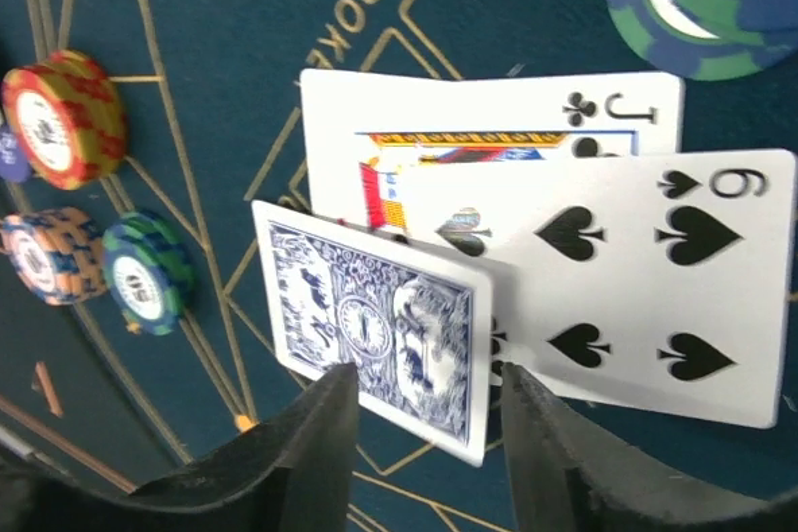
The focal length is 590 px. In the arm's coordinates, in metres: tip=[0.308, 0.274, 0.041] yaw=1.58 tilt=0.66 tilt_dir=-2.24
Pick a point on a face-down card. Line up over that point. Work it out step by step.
Face-down card: pixel (371, 311)
Spot straight below the gripper: (466, 371)
Offset right in the picture: about -0.034 m
Offset up in the picture: about 0.009 m
Picture right, in the arm's axes = (cos(yaw), sin(yaw)) = (cos(1.58), sin(1.58)) = (-0.009, 1.000)
Picture up, in the arm's axes = (-sin(yaw), cos(yaw)) = (-1.000, -0.009)
Move = offset right * picture right + offset up * picture up = -0.034 * (-0.009, 1.000) + 0.009 * (-1.000, -0.009) = (-0.009, -0.034) m
Goal = tip + move = (0.308, 0.274) + (-0.009, -0.034) = (0.299, 0.240) m
Distance to move = sqrt((-0.009)^2 + (-0.034)^2) = 0.035 m
Lined up already (within 0.02 m)? 0.035 >= 0.02, so no
